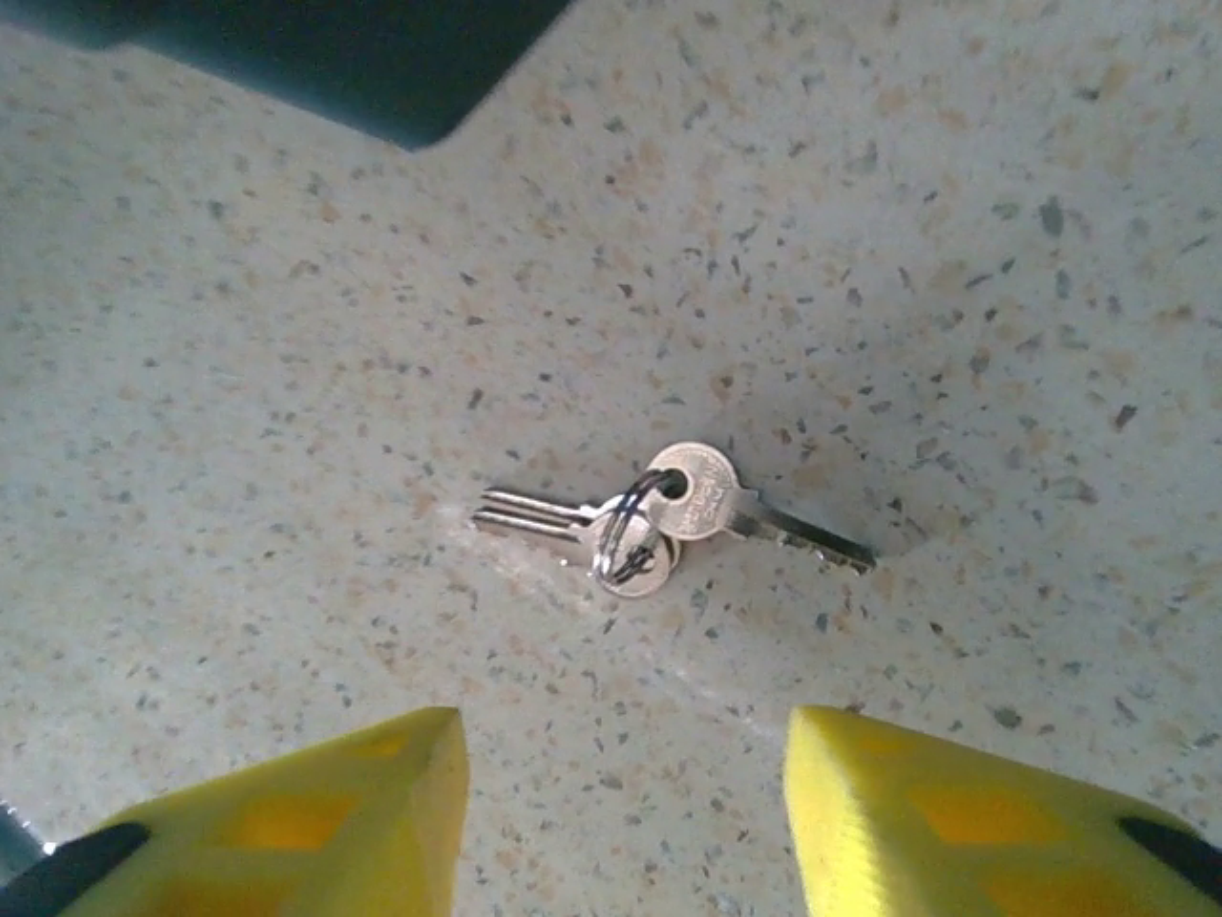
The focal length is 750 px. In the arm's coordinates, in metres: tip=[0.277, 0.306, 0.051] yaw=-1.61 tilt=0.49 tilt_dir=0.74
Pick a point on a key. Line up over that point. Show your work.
Key: at (715, 505)
Going straight down, the gripper lands at: (705, 636)
Gap right in the picture ≈ 0.002 m
Gap up in the picture ≈ 0.023 m
Picture right, in the arm's axes = (cos(yaw), sin(yaw)) = (cos(-1.61), sin(-1.61)) = (-0.039, -0.999)
Picture up, in the arm's axes = (-sin(yaw), cos(yaw)) = (0.999, -0.039)
Move = gap right × picture right + gap up × picture up = 0.002 × (-0.039, -0.999) + 0.023 × (0.999, -0.039) = (0.023, -0.003) m
Goal = tip + move = (0.277, 0.306) + (0.023, -0.003) = (0.300, 0.303) m
Distance to move = √(0.023² + (-0.003)²) = 0.023 m
Lined up to begin with (within 0.02 m)? 0.023 ≥ 0.02, so no
